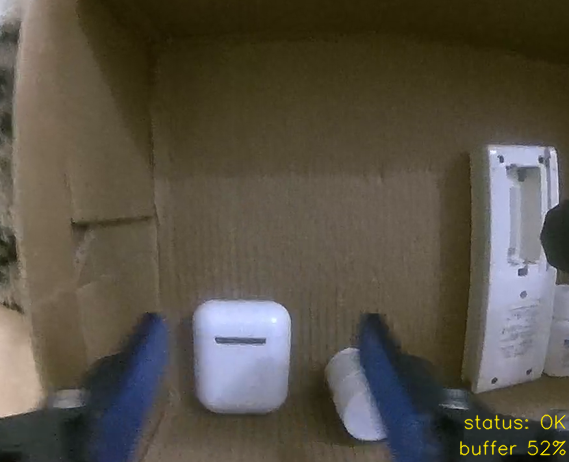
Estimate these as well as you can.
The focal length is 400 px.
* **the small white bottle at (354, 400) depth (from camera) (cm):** 14
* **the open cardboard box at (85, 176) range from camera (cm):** 11
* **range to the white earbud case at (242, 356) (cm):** 17
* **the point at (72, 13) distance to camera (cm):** 9
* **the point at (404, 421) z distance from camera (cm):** 7
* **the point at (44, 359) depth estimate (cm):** 8
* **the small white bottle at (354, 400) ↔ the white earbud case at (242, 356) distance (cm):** 5
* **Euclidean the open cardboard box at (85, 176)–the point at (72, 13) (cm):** 5
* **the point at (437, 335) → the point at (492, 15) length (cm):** 15
